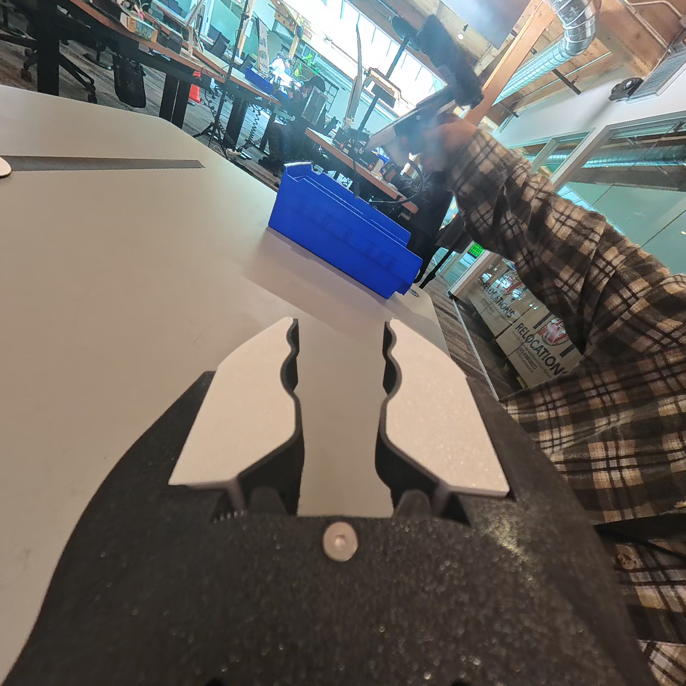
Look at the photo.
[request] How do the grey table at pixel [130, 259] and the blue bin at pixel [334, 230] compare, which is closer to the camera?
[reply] The grey table.
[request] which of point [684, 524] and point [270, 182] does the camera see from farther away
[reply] Point [270, 182].
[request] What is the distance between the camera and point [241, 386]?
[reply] 8.6 centimetres.
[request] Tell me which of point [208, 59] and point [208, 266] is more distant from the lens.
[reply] Point [208, 59].
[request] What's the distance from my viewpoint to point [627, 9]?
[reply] 266.9 centimetres.
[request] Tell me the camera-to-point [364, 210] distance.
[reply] 66.2 centimetres.
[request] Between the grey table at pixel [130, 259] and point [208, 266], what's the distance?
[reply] 7.5 centimetres.
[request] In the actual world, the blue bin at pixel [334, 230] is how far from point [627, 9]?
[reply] 448.6 centimetres.
